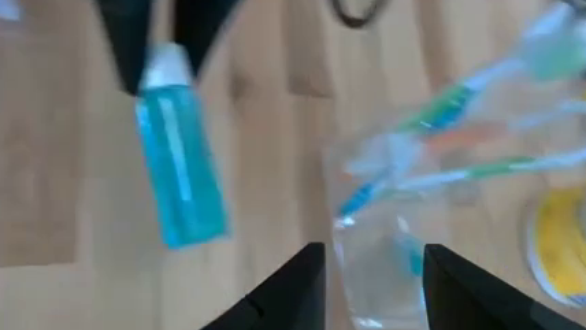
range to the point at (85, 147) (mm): 270
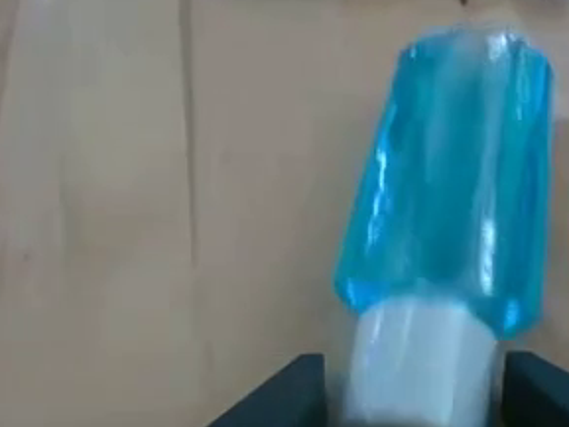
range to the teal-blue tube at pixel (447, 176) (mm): 109
